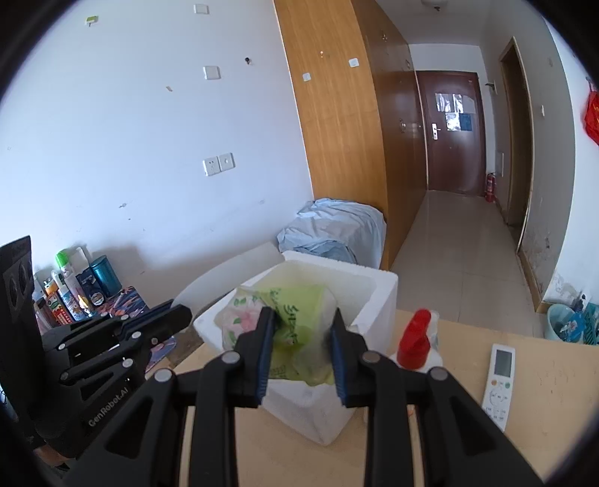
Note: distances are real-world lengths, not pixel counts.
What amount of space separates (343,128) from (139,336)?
156.1 centimetres

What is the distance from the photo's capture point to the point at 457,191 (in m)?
3.014

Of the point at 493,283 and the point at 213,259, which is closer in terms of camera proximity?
the point at 213,259

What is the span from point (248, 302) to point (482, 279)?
1.872 meters

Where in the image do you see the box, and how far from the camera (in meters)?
(374, 296), 0.224 meters

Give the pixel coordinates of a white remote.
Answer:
(500, 378)

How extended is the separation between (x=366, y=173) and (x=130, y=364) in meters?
1.553

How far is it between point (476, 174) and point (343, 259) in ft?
10.446

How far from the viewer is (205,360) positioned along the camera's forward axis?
0.379 metres

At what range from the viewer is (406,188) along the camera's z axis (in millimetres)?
1890

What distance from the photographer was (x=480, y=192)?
274.5cm

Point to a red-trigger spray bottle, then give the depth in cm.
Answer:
[416, 341], 15.2 cm

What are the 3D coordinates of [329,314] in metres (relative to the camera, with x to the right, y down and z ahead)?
(0.014, 0.029, 0.109)

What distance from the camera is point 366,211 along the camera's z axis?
4.709 feet

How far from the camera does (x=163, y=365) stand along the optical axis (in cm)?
38.3

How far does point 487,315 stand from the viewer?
3.494 feet

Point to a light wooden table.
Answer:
(543,412)

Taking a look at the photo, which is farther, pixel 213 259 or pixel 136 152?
pixel 213 259

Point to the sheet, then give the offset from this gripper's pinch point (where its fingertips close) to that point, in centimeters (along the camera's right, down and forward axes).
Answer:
(232,270), offset (-5.3, -2.5, 4.3)

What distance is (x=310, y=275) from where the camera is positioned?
31.6 cm

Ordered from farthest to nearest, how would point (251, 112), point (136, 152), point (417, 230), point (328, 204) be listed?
1. point (417, 230)
2. point (328, 204)
3. point (251, 112)
4. point (136, 152)

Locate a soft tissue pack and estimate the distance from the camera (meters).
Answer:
(296, 330), 0.104 meters

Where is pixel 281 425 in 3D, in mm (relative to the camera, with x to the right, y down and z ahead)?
(-26, 237, 254)
